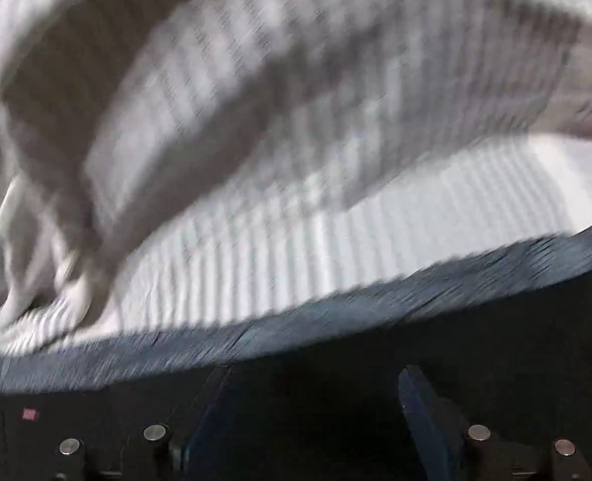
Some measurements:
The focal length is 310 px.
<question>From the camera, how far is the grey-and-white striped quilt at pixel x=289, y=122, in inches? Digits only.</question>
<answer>7.6</answer>
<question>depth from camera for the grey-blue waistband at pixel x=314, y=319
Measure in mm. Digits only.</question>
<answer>177</answer>
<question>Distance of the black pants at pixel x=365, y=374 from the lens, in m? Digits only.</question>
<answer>0.156</answer>
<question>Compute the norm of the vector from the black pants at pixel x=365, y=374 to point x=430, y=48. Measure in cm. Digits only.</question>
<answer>19.7</answer>
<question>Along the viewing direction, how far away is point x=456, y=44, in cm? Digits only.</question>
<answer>14.5</answer>
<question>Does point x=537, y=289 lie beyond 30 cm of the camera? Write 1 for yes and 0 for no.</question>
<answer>0</answer>
